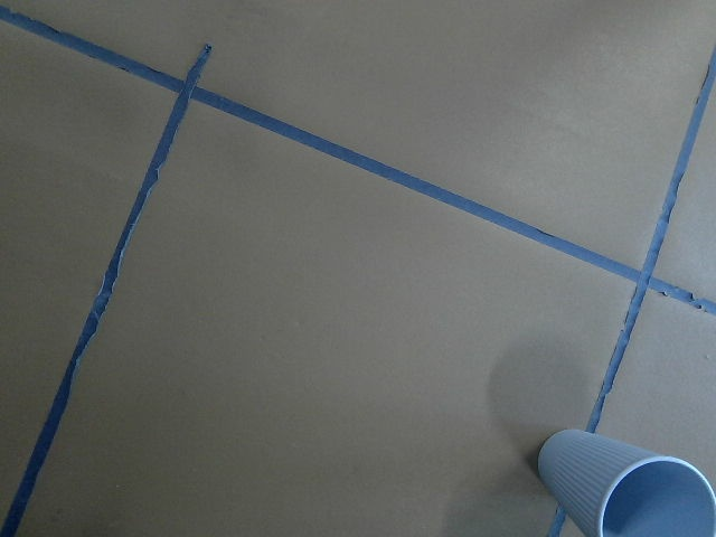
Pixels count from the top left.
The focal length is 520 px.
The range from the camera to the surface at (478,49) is 422 mm.
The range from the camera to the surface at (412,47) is 414 mm.
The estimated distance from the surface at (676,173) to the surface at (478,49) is 201 mm.
